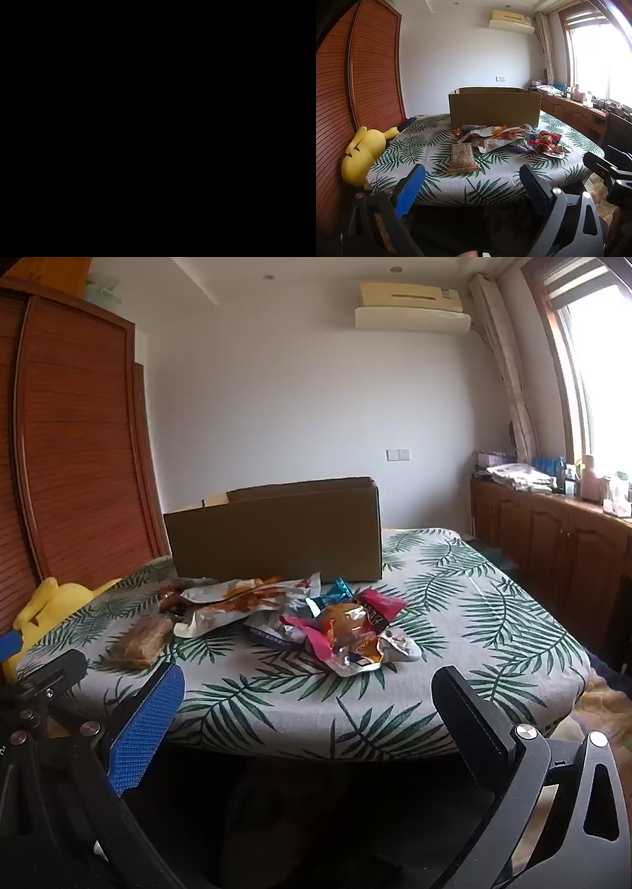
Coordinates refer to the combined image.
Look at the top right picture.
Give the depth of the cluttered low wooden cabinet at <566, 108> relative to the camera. That's 120.5 cm.
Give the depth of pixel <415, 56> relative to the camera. That's 176.4 cm.
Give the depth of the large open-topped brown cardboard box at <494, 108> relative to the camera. That's 36.7 cm.
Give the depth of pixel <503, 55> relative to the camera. That's 190.0 cm.
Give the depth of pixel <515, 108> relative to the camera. That's 36.7 cm.
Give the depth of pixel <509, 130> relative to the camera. That's 31.6 cm.
